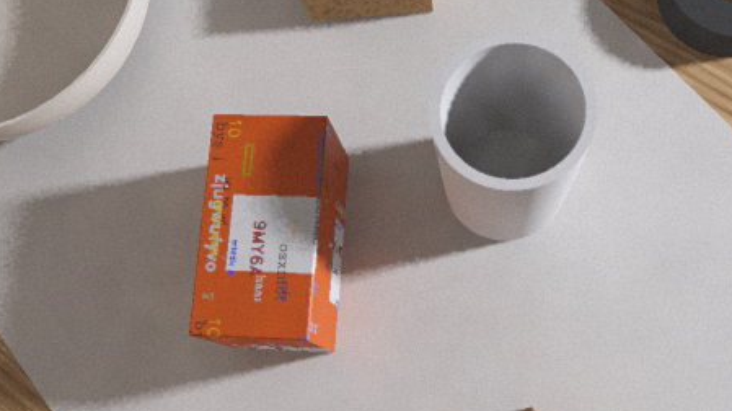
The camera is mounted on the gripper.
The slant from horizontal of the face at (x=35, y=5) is 0 degrees.
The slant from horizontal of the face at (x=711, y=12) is 0 degrees.
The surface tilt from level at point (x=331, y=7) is 90 degrees.
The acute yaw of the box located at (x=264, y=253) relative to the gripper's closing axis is 85 degrees.
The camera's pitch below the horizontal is 71 degrees.
